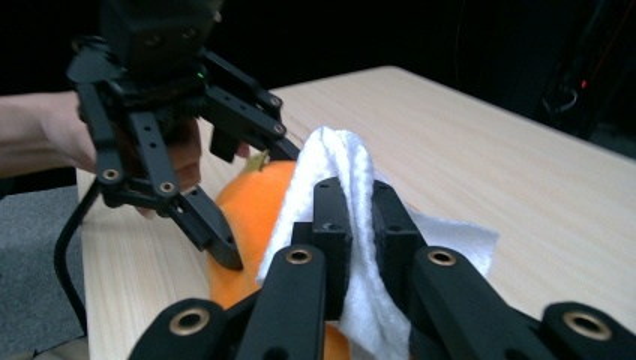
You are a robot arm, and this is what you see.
Question: Estimate the distance that separates pixel (329, 177) and pixel (245, 318).
[A] 1.2cm [B] 0.5cm [C] 2.6cm [D] 5.7cm
Answer: [D]

Question: Which has more distance from the camera: pixel (561, 99) or pixel (396, 224)?
[A] pixel (561, 99) [B] pixel (396, 224)
Answer: [A]

Question: Is it the case that pixel (329, 177) lies farther from the camera than pixel (579, 224)?
[A] No [B] Yes
Answer: [A]

Question: How far is pixel (245, 318) from where the picture was taken?
[A] 12.0cm [B] 1.7cm [C] 3.2cm [D] 6.2cm
Answer: [D]

